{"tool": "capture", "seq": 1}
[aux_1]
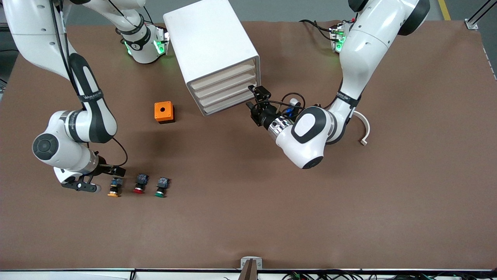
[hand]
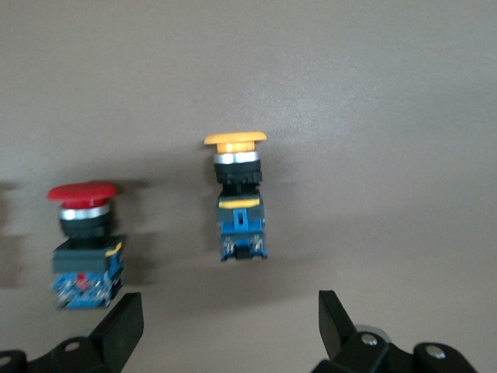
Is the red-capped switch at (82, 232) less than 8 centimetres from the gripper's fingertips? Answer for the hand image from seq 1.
No.
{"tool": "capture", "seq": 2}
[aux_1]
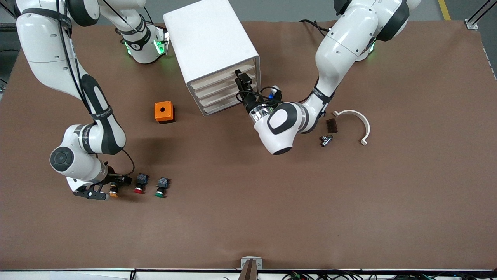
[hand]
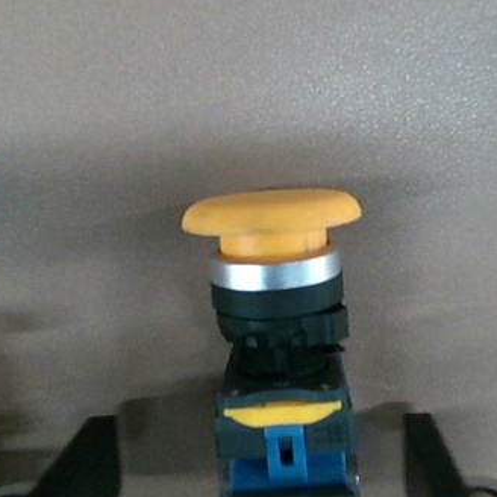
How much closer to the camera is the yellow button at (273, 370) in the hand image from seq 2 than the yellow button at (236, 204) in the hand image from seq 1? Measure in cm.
5.5 centimetres.
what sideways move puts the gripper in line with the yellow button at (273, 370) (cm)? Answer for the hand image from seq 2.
Right: 0.5 centimetres.
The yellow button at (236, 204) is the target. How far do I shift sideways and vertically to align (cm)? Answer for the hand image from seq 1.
Right: 0.3 centimetres, then up: 4.7 centimetres.
